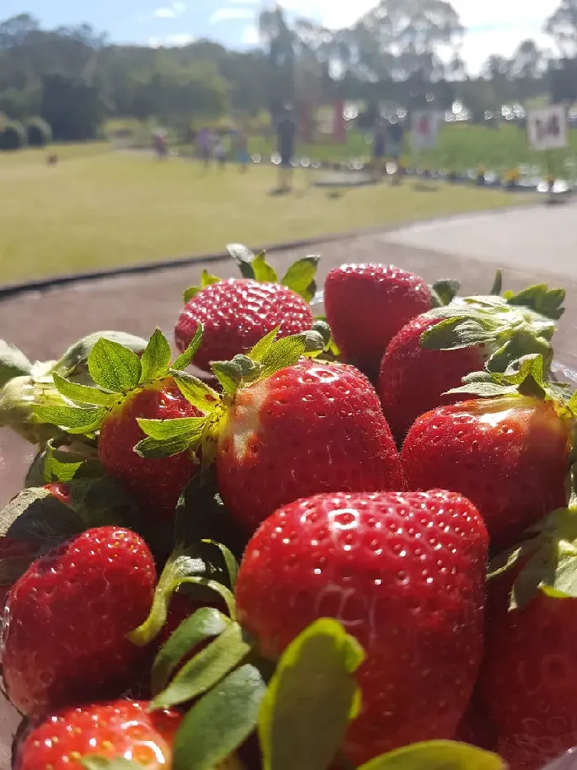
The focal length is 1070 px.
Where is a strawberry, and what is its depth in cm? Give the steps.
Position in the image: (284, 427)
Endpoints: (141, 424), (388, 429)
Size in the image = sqrt((388 - 141)^2 + (429 - 424)^2) = 247 px
Real size: about 4.0 cm
Distance from the camera = focal length * real size / size in the image = 1070 * 4.0 / 247 = 17.3 cm
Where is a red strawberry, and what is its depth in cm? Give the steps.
Position in the image: (377, 602)
Endpoints: (296, 503), (464, 708)
Size in the image = sqrt((464 - 296)^2 + (708 - 503)^2) = 265 px
Real size: about 3.7 cm
Distance from the camera = focal length * real size / size in the image = 1070 * 3.7 / 265 = 14.9 cm
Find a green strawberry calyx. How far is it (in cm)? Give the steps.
Position in the image: (230, 383)
Endpoints: (141, 456), (321, 321)
Size in the image = sqrt((321 - 141)^2 + (456 - 321)^2) = 225 px
Real size: about 3.8 cm
Distance from the camera = focal length * real size / size in the image = 1070 * 3.8 / 225 = 18.1 cm
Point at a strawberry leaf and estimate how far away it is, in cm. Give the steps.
Position in the image: (205, 668)
Endpoints: (151, 710), (244, 635)
Size in the image = sqrt((244 - 151)^2 + (710 - 635)^2) = 119 px
Real size: about 1.6 cm
Distance from the camera = focal length * real size / size in the image = 1070 * 1.6 / 119 = 14.4 cm
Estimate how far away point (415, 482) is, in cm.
18.4
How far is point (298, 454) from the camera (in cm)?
17.0
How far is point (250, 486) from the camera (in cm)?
17.0
